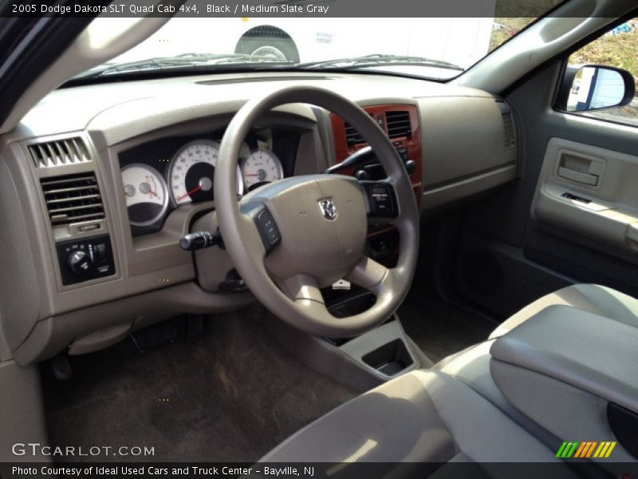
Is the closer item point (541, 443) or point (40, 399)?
point (541, 443)

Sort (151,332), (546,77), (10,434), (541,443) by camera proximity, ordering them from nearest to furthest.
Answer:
(541,443) < (10,434) < (151,332) < (546,77)

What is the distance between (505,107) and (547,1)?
1.44ft

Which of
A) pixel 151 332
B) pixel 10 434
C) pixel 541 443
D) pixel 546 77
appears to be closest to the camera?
pixel 541 443

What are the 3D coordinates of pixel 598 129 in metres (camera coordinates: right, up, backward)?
(1.04, 0.41, -2.14)

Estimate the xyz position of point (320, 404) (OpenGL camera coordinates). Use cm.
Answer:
(0, -56, -195)

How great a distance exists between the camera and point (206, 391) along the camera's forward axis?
6.51 ft

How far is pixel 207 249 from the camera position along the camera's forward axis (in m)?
1.48

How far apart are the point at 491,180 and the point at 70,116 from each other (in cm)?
166

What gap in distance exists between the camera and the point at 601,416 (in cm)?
105

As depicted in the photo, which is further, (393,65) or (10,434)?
(393,65)

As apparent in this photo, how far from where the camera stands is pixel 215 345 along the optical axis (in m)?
2.05

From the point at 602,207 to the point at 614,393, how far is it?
52.0 inches

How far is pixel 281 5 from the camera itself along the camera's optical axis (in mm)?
2006

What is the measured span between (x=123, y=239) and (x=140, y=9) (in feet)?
2.08

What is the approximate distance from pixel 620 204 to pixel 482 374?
3.87 ft

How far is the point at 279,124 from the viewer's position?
157 cm

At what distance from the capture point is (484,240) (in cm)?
258

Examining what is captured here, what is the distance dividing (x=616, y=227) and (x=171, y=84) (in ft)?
5.31

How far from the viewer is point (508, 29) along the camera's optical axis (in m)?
2.34

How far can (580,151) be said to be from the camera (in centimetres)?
220

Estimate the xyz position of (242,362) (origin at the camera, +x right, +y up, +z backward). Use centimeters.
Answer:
(-27, -44, -203)

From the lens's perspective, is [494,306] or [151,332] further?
[494,306]
